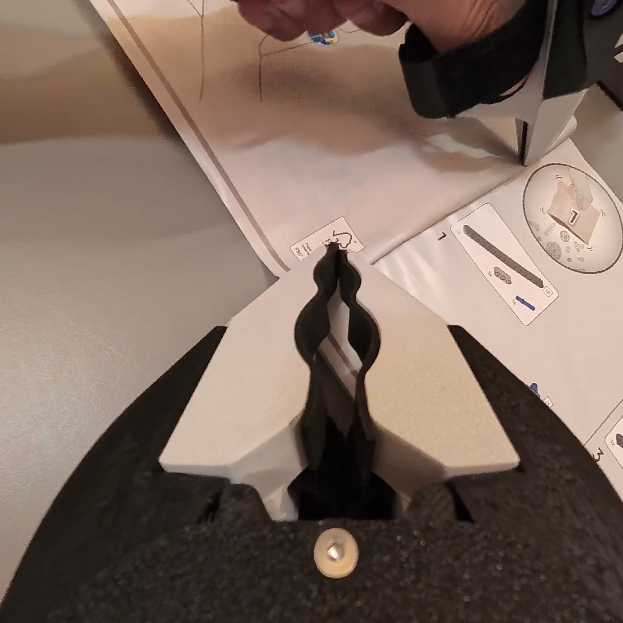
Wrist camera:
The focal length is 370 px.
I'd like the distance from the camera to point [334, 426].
Looks like 5.5 inches.

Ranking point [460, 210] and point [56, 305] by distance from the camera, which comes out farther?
Point [460, 210], it's more distant.

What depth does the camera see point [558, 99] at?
Around 4.9 inches.

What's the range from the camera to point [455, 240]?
Point [455, 240] sits about 6.6 inches away.

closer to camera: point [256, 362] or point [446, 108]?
Point [256, 362], by the look of it.

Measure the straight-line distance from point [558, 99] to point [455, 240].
Just about 2.5 inches.

